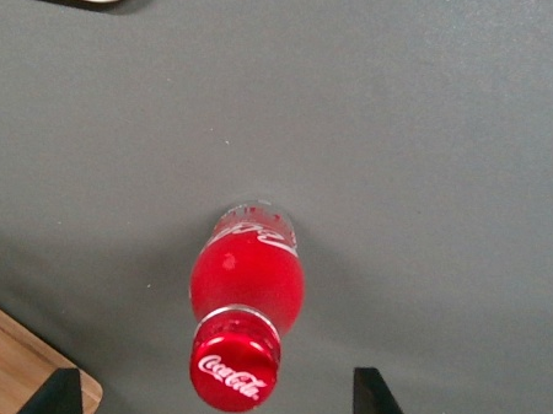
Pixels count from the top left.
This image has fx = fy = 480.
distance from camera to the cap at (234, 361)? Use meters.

About 0.141 meters from the camera.

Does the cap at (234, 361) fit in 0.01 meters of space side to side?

no

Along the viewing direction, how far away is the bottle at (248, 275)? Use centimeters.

Its depth is about 18.9 centimeters.

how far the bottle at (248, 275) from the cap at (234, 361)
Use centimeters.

That's roughly 5.2 centimeters.

